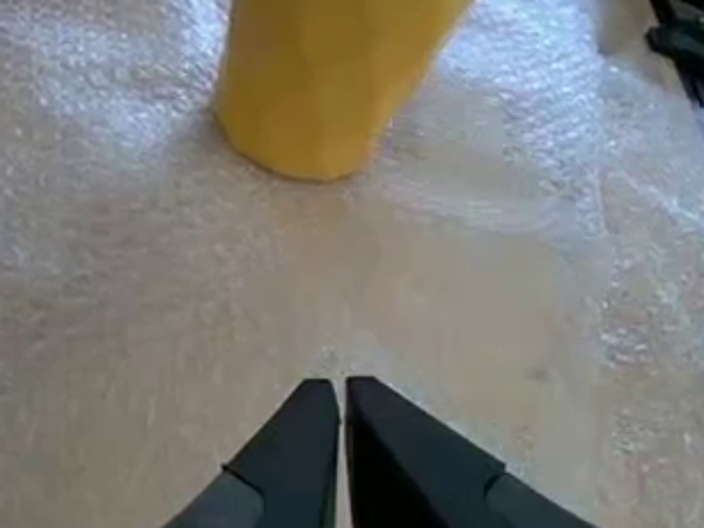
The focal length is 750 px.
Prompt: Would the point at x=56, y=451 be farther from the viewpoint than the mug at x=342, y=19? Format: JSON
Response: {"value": false}

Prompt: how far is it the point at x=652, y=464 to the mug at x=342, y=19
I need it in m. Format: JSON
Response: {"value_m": 0.196}

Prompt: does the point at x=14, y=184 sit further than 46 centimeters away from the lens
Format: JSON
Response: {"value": false}

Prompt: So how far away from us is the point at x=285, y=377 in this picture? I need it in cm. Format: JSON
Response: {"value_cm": 24.6}

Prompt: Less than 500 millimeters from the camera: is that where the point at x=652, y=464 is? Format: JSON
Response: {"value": true}

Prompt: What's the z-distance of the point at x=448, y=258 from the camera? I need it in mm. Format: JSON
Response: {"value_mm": 320}

